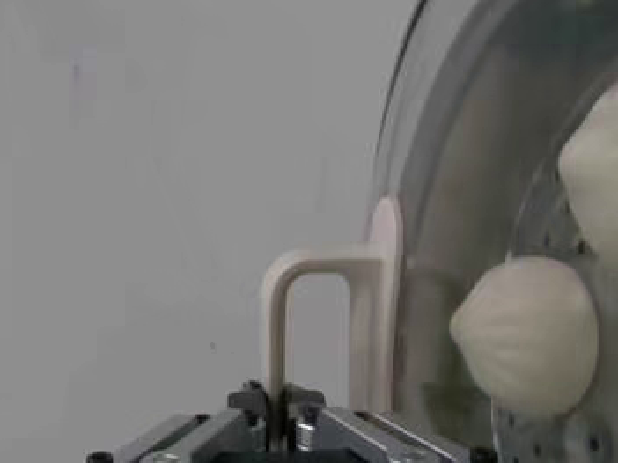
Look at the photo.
Quick one: depth of the baozi at (525, 319) in centimeters? Return JSON.
Answer: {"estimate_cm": 25.8}
Hey, how wide's the baozi at (525, 319) in centimeters? Return JSON.
Answer: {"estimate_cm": 6.3}
